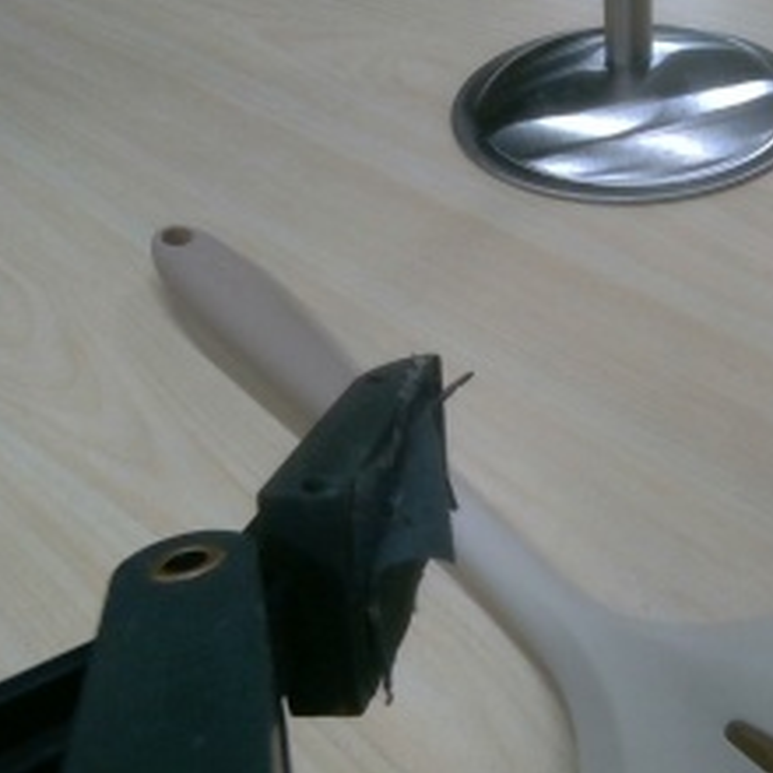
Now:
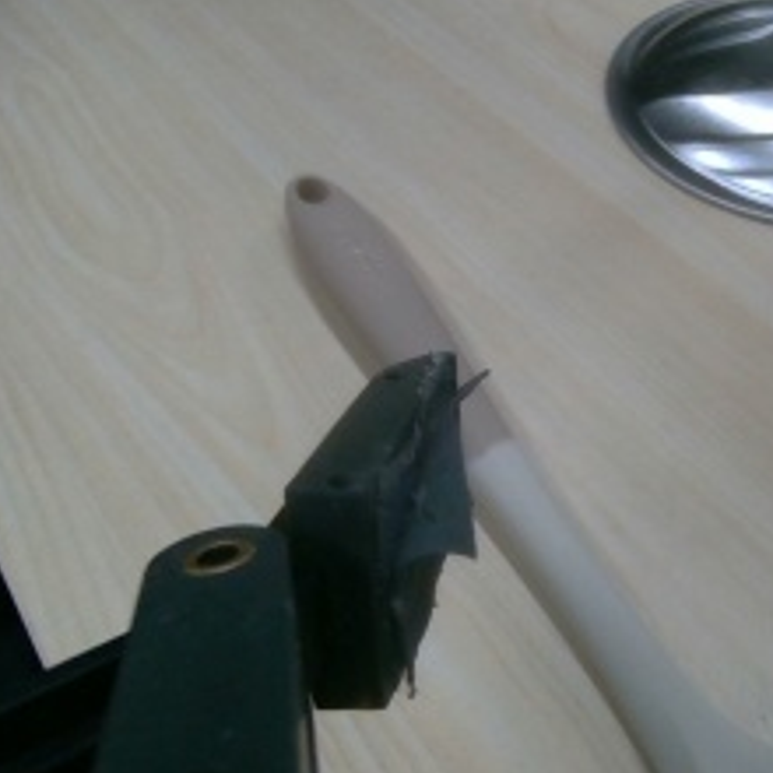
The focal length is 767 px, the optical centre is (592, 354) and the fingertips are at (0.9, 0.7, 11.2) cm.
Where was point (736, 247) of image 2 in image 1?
[587, 230]
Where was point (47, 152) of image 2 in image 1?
out of view
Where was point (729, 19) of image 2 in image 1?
[558, 54]
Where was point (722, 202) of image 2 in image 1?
[564, 194]
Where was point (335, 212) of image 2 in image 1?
[201, 253]
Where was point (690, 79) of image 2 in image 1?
[529, 103]
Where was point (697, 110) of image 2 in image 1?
[538, 127]
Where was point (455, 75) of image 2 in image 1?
[311, 134]
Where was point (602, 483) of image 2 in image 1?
[509, 462]
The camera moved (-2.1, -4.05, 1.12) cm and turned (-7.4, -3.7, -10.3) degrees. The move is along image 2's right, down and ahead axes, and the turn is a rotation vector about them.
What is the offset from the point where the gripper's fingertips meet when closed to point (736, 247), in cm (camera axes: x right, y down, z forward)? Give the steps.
Same point in image 1: (587, 230)
Lens distortion: small
Corrected for the turn = (587, 230) rotated by (7.4, 3.7, 10.3) degrees = (669, 131)
Shift in y = 131 - 247 = -116 px
Pixels from centre = 131 - 354 = -223 px
Depth = (focal length * move down - pixels from centre * move ahead) / shift = (767 * (-4.05) - (-223) * 1.12) / (-116) = (-3106.35 - (-249.76)) / (-116) = -2856.59 / (-116) = 24.6 cm
Right of the camera = (x - centre x) * depth / focal length = (736 - 592) * 24.6 / 767 = 4.6 cm
Down from the camera = (y - centre y) * depth / focal length = (247 - 354) * 24.6 / 767 = -3.4 cm
From the fingertips = (right, down, depth) - fingertips = (4.6, -3.4, 24.6) - (0.9, 0.7, 11.2) = (3.7, -4.1, 13.4) cm
Between the fingers? no
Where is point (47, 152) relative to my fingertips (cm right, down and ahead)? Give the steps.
Same point in image 1: out of view, so can't triangulate
Depth ~ 25.8 cm
Right of the camera ~ -18.6 cm
Down from the camera ~ -6.9 cm
From the fingertips = (right, down, depth) - fingertips = (-18.6, -6.9, 25.8) - (0.9, 0.7, 11.2) = (-19.5, -7.6, 14.6) cm
Between the fingers? no
